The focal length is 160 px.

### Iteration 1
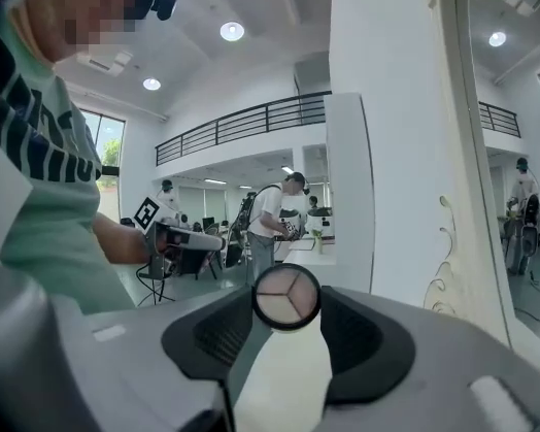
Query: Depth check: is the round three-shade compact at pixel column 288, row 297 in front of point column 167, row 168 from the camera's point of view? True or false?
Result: true

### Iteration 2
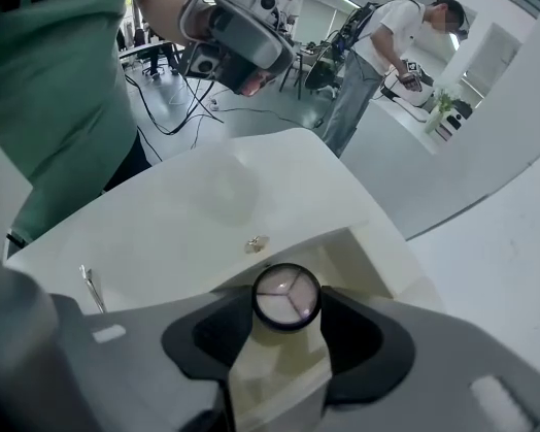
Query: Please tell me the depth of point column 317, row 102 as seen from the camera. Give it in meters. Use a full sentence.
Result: Point column 317, row 102 has a depth from the camera of 1.84 meters.
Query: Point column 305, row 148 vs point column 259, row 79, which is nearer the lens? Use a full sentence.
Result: In this photo, of point column 305, row 148 and point column 259, row 79, the one closer to the camera is point column 259, row 79.
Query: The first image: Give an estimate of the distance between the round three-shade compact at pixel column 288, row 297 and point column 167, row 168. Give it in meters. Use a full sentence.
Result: distance from the round three-shade compact at pixel column 288, row 297 to point column 167, row 168 is roughly 5.90 meters
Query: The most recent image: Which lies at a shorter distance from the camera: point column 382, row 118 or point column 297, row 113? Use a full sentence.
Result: Out of point column 382, row 118 and point column 297, row 113, closest to the camera is point column 382, row 118.
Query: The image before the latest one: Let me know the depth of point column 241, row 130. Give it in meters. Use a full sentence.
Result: The camera sees point column 241, row 130 at a depth of 3.53 meters.
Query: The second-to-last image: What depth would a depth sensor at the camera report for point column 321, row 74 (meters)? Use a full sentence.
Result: The image puts point column 321, row 74 at a depth of 3.00 meters.
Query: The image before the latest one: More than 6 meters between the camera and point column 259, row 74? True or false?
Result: false
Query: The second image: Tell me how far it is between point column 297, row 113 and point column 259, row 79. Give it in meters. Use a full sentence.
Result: Going straight from point column 297, row 113 to point column 259, row 79 covers 1.88 meters.
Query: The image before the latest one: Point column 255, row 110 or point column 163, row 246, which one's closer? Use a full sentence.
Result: From the camera's viewpoint, the closer of point column 163, row 246 and point column 255, row 110 is point column 163, row 246.
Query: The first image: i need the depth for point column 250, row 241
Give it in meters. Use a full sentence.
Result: Point column 250, row 241 lies at roughly 1.50 meters from the camera.
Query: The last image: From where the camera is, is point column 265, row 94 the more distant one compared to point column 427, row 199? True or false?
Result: true
